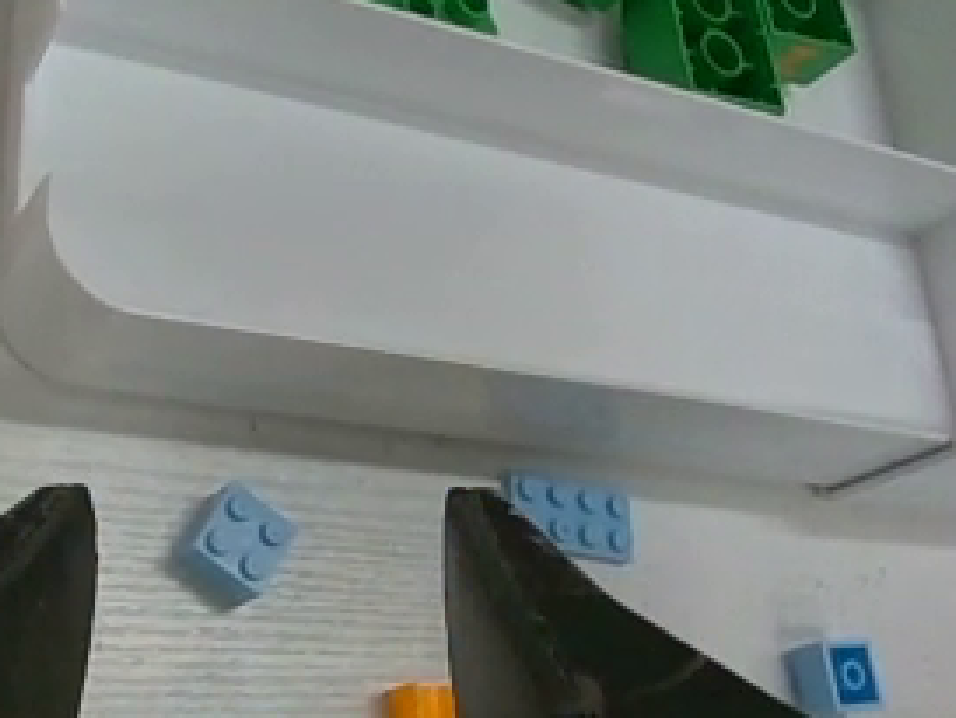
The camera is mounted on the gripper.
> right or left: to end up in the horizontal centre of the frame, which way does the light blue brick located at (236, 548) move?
right
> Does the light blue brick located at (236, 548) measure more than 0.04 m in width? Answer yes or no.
no
